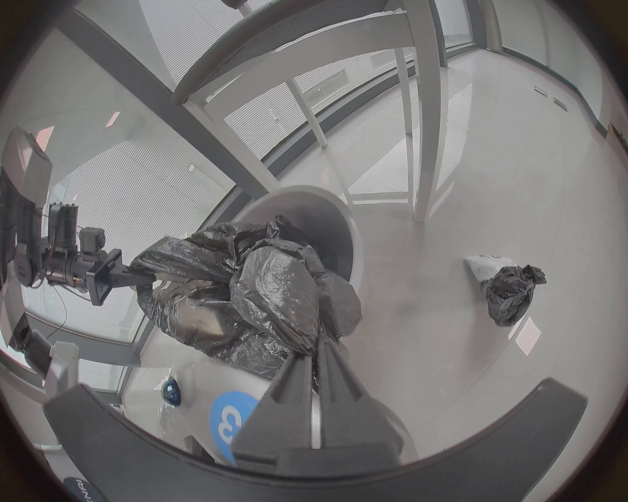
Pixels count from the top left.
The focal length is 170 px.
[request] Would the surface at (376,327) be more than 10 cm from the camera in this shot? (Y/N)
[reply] Y
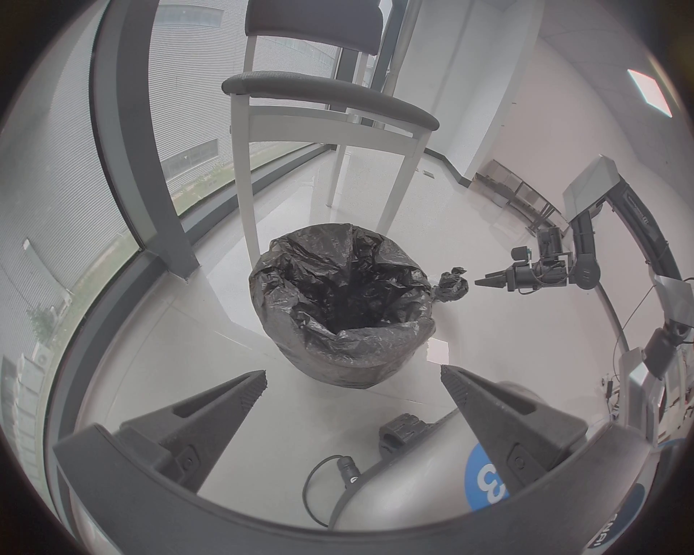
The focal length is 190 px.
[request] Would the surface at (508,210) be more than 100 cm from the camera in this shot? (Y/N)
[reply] Y
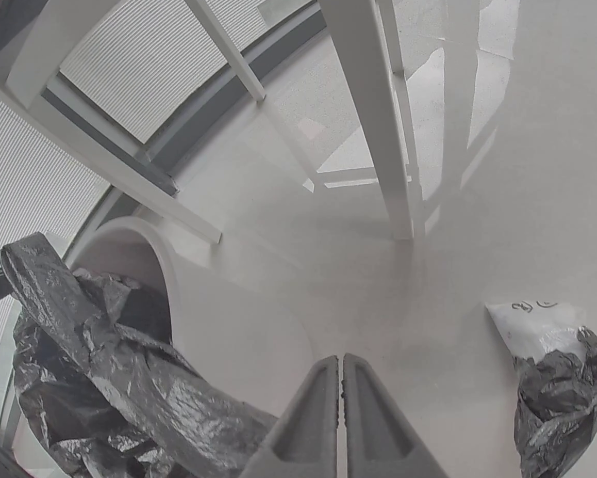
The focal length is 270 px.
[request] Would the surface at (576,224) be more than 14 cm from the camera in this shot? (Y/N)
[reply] Y
